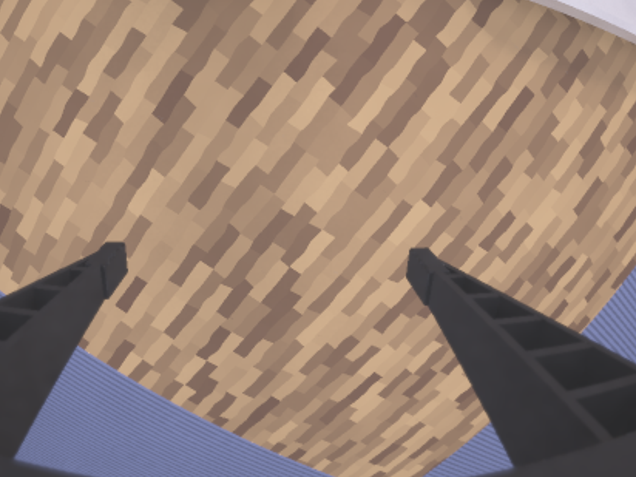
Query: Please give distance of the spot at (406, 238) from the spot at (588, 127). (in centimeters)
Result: approx. 15.8 centimeters
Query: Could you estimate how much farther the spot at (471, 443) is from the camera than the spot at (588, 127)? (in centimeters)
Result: approx. 103.4 centimeters
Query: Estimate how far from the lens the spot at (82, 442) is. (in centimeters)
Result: approx. 115.0 centimeters
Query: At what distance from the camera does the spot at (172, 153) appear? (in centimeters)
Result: approx. 24.8 centimeters
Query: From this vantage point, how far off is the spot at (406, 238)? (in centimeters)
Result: approx. 28.7 centimeters
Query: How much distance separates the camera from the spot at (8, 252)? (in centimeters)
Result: approx. 26.1 centimeters
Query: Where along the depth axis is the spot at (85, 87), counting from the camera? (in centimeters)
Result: approx. 22.5 centimeters
